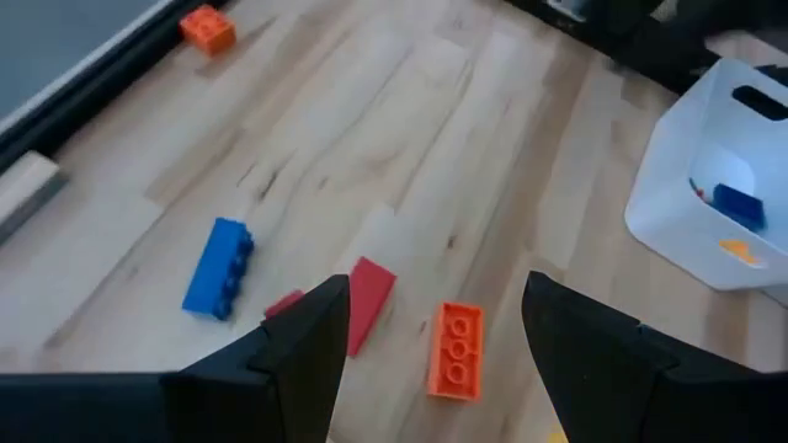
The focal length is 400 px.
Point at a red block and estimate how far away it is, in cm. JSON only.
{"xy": [373, 278], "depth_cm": 28.1}
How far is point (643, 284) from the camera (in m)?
0.361
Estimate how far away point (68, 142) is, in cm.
30.3
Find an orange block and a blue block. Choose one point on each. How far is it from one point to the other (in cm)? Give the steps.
Orange block: pixel (456, 361), depth ≈ 28.3 cm
Blue block: pixel (219, 271), depth ≈ 25.9 cm
Difference in the image plane ≈ 17.1 cm
Depth difference = 28.3 - 25.9 = 2.4 cm
Straight-line distance = sqrt(difference in the image plane^2 + depth difference^2) = sqrt(17.1^2 + 2.4^2) = 17.3 cm
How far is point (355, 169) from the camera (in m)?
0.347
